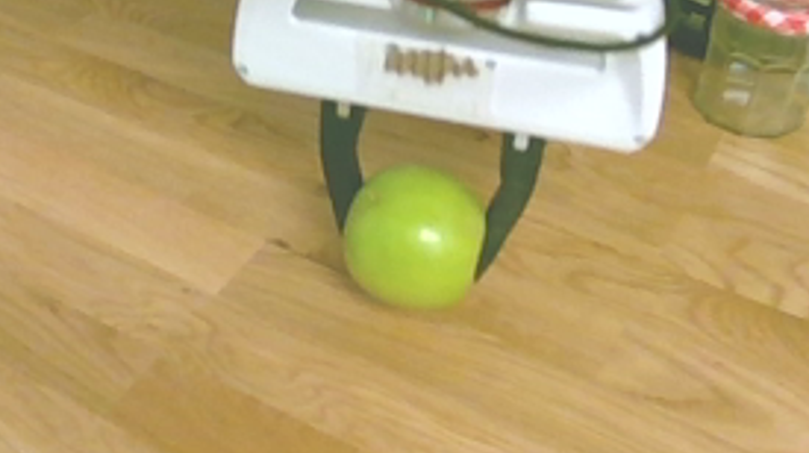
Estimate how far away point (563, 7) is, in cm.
48.4
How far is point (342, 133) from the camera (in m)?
0.571
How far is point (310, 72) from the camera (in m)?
0.548
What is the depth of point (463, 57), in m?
0.521
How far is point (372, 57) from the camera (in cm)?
53.4
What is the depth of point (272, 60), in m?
0.550
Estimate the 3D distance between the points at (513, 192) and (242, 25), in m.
0.155
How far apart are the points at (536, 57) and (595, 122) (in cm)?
4.1
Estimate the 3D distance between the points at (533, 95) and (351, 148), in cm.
9.7
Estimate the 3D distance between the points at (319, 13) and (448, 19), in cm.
5.9
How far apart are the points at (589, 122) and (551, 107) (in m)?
0.018
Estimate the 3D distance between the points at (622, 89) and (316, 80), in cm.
13.9
